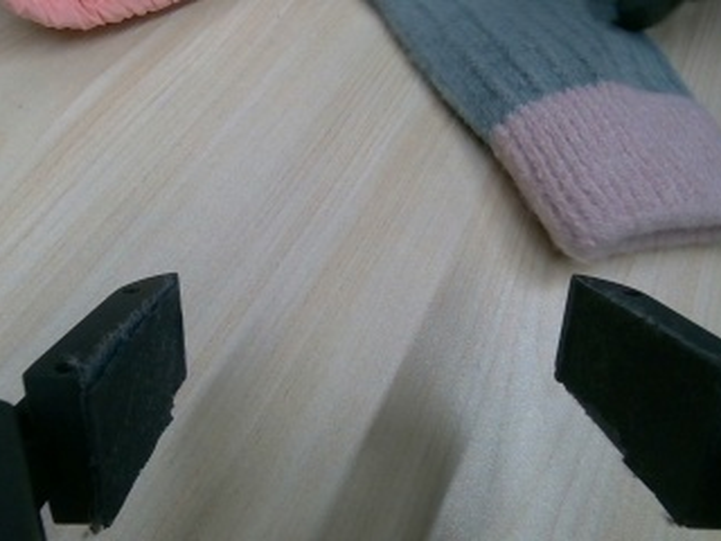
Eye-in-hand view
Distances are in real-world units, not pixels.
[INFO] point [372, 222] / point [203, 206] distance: 1.9 inches
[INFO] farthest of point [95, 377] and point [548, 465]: Point [548, 465]
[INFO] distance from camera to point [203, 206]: 5.4 inches
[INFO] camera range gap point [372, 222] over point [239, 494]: 1.5 inches
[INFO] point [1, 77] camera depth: 5.6 inches
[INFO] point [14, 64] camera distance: 5.7 inches
